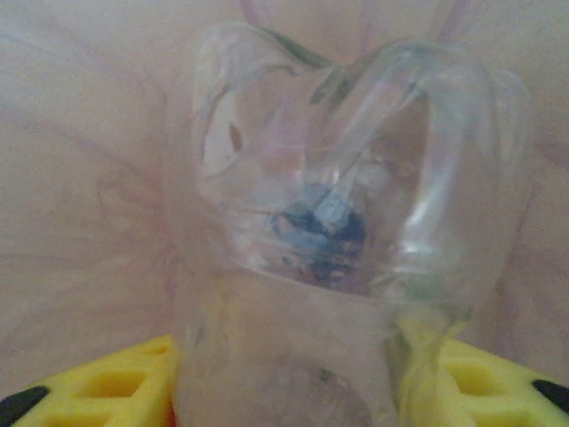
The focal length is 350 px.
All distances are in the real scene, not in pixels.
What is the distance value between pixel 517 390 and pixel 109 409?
6.9cm

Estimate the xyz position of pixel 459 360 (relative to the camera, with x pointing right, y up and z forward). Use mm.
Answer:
(36, -30, 70)

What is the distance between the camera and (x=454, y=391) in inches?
2.37

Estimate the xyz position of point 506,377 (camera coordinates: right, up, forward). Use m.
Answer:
(0.042, -0.030, 0.064)

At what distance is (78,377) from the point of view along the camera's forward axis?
0.215 feet

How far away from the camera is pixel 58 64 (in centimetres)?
20.7

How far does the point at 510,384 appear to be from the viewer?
2.42 inches

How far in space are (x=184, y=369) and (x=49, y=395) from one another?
0.077ft

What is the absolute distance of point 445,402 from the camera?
5.7 centimetres

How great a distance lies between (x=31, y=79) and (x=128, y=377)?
0.210 metres

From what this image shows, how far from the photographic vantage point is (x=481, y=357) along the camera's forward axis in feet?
0.231

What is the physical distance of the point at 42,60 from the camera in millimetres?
206

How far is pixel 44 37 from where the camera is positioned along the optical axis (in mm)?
206

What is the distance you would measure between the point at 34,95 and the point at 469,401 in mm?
249
